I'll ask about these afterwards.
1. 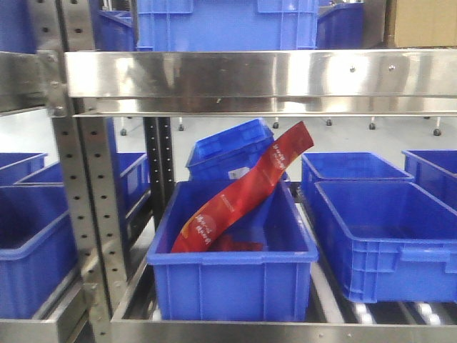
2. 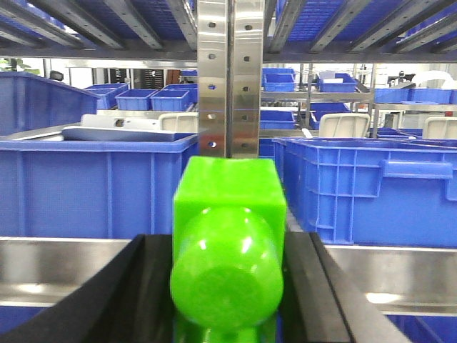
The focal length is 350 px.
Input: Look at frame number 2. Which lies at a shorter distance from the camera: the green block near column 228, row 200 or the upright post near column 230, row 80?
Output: The green block
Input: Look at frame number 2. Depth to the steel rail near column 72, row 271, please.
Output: 50.2 cm
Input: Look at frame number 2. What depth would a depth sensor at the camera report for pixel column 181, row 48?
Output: 102.3 cm
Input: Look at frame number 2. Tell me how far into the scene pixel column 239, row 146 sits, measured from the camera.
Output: 63.1 cm
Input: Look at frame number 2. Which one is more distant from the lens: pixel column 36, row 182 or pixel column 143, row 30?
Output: Pixel column 143, row 30
